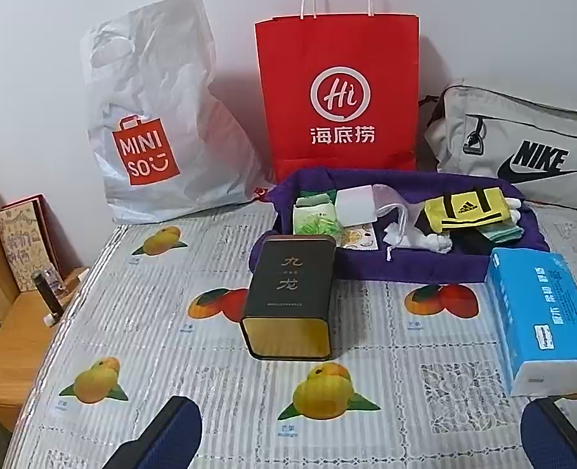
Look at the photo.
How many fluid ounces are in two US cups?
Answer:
There are 16 US fluid ounces in two US cups.
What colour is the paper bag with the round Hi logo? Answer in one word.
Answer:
Red
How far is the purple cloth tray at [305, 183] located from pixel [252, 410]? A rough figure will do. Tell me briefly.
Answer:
Estimated: 37 centimetres.
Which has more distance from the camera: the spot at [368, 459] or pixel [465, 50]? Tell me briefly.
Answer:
That would be pixel [465, 50].
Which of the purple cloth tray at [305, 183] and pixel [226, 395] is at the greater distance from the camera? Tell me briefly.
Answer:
That's the purple cloth tray at [305, 183].
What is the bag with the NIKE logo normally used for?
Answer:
It is normally used for carrying personal belongings.
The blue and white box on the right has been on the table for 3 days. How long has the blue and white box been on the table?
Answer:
The blue and white box has been on the table for 3 days.
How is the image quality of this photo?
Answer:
Fairly clear, slightly grainy
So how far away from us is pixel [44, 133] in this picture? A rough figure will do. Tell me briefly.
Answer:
I'd estimate 70 centimetres.
